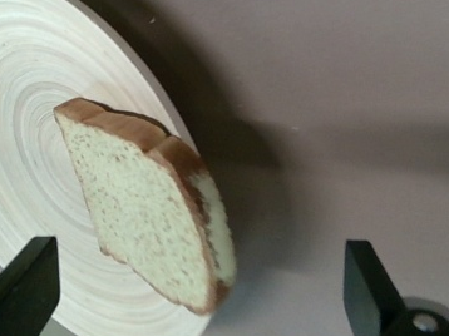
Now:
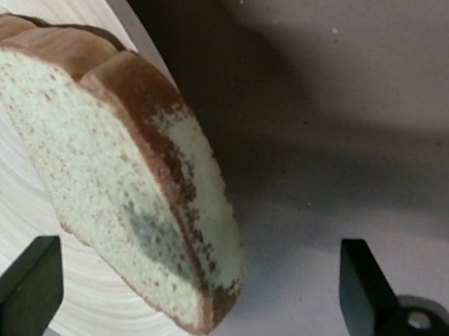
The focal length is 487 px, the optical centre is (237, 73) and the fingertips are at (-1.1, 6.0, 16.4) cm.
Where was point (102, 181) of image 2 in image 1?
[149, 213]
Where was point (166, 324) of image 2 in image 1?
[177, 322]
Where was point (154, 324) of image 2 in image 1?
[167, 325]
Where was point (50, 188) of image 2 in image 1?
[98, 220]
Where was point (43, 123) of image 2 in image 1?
[107, 175]
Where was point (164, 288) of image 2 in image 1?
[184, 284]
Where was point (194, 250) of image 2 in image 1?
[208, 254]
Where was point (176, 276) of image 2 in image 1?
[193, 273]
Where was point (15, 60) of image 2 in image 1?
[95, 134]
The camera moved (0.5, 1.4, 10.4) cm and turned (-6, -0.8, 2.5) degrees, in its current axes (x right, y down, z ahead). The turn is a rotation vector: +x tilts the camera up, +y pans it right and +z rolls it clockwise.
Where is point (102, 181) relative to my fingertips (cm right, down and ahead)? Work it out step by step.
In image 1: (149, 213)
Lens distortion: small
Without the rotation = (149, 213) rotated by (6, 0.8, -2.5) degrees = (163, 162)
Parallax in x = 163 - 102 = 61 px
Pixels from centre = 163 - 237 = -74 px
Depth = (focal length * move right - pixels from centre * move ahead) / parallax = (487 * 0.5 - (-74) * 10.4) / 61 = (243.5 - (-769.6)) / 61 = 1013.1 / 61 = 16.6 cm
Right of the camera = (x - centre x) * depth / focal length = (102 - 237) * 16.6 / 487 = -4.6 cm
Down from the camera = (y - centre y) * depth / focal length = (181 - 73) * 16.6 / 487 = 3.7 cm
From the fingertips = (right, down, depth) - fingertips = (-4.6, 3.7, 16.6) - (-1.1, 6.0, 16.4) = (-3.5, -2.3, 0.2) cm
Would the fingertips close on that exact spot? no
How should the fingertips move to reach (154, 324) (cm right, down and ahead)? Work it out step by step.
In image 1: (167, 325)
Lens distortion: small
Without the rotation = (167, 325) rotated by (6, 0.8, -2.5) degrees = (186, 266)
Parallax in y = 266 - 324 = -58 px
Pixels from centre = 266 - 73 = 193 px
Depth = (focal length * move down - pixels from centre * move ahead) / parallax = (487 * 1.4 - 193 * 10.4) / (-58) = (681.8 - 2007.2) / (-58) = -1325.4 / (-58) = 22.9 cm
Right of the camera = (x - centre x) * depth / focal length = (154 - 237) * 22.9 / 487 = -3.9 cm
Down from the camera = (y - centre y) * depth / focal length = (324 - 73) * 22.9 / 487 = 11.8 cm
From the fingertips = (right, down, depth) - fingertips = (-3.9, 11.8, 22.9) - (-1.1, 6.0, 16.4) = (-2.8, 5.8, 6.5) cm
Would the fingertips close on that exact spot? no
